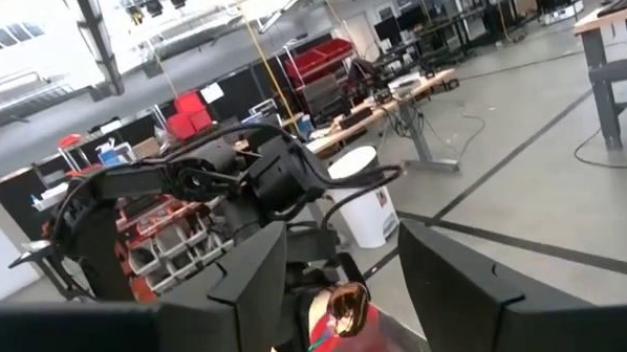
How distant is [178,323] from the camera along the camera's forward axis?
1.50 inches

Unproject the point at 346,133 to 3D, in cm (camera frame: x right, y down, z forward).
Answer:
(23.6, -30.5, 243.7)

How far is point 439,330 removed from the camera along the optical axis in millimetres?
80

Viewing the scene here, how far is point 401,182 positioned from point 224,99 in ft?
9.61

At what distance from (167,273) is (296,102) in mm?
3286

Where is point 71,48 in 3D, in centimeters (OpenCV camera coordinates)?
(-262.2, -138.2, 359.7)

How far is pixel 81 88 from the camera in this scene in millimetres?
4177

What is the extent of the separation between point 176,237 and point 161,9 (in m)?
3.33

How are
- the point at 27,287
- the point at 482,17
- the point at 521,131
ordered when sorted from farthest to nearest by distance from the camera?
1. the point at 482,17
2. the point at 27,287
3. the point at 521,131

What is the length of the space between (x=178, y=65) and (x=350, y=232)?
3.45 metres

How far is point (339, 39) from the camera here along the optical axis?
5003 millimetres

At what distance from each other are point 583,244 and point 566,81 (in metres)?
2.58

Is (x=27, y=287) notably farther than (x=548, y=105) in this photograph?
Yes

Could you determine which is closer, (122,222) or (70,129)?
(122,222)

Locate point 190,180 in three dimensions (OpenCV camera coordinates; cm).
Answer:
(-13.6, 0.5, 37.2)

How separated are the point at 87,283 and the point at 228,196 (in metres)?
0.31

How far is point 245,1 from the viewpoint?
4.72 metres

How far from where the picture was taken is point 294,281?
1.180 ft

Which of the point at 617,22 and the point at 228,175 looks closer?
the point at 228,175

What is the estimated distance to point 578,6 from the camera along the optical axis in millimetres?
5015

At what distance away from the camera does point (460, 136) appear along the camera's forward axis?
3.38 metres

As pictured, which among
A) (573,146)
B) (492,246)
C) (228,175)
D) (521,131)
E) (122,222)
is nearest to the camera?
(228,175)

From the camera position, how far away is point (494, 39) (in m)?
5.59
